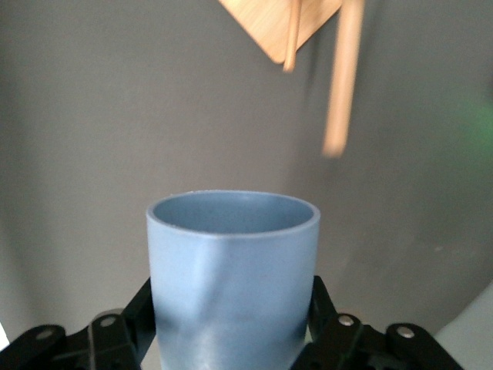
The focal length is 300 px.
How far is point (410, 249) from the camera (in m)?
0.64
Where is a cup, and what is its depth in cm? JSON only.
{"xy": [233, 252], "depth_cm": 9.9}
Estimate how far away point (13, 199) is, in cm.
58.0
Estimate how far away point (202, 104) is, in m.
0.47
